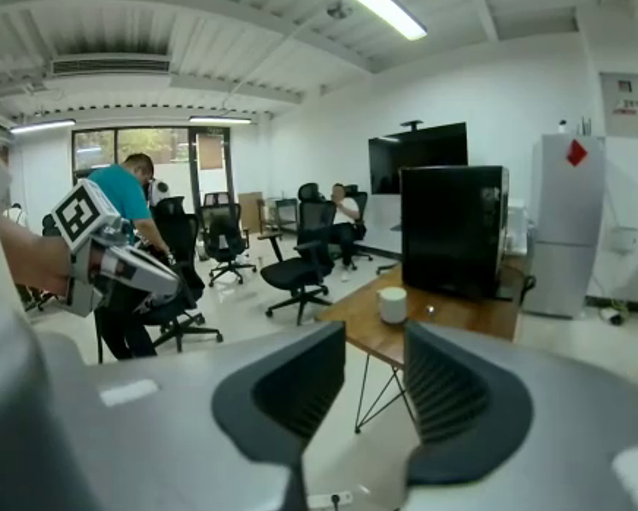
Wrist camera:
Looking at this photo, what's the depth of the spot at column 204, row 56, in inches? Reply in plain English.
Measured from the camera, the spot at column 204, row 56 is 84.5in away.
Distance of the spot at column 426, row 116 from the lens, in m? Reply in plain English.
From the lens, the spot at column 426, row 116 is about 2.025m away.
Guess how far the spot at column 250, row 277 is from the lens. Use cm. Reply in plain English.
The camera sees the spot at column 250, row 277 at a depth of 299.2cm.
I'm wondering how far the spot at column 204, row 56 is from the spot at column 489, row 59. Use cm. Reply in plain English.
The distance of the spot at column 489, row 59 from the spot at column 204, row 56 is about 346.6cm.
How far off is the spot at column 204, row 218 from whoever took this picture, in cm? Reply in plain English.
The camera sees the spot at column 204, row 218 at a depth of 253.2cm.
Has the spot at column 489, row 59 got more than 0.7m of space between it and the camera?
Yes.
